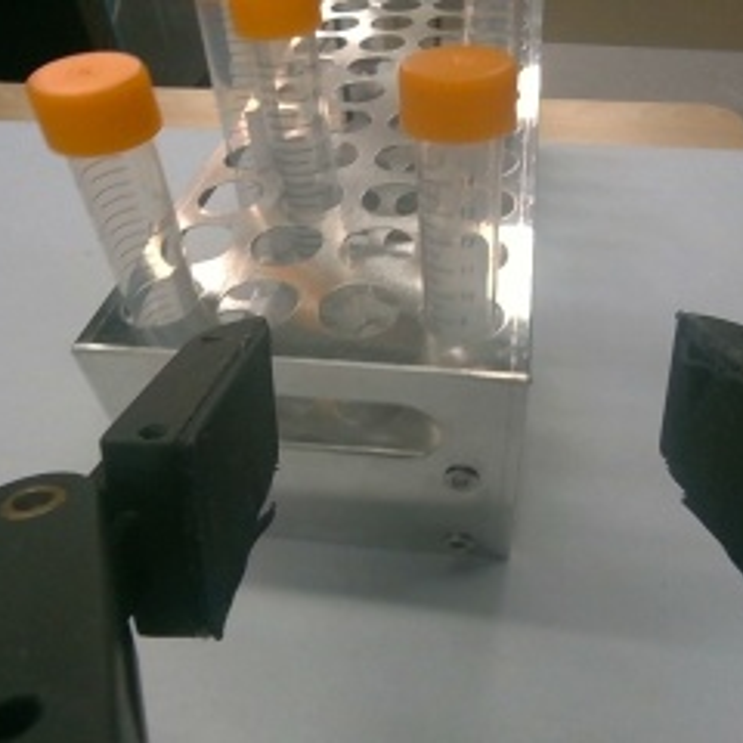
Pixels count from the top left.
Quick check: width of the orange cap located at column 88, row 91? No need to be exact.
0.02 m
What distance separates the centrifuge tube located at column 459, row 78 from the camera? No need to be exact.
0.11 m
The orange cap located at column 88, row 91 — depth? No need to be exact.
0.11 m
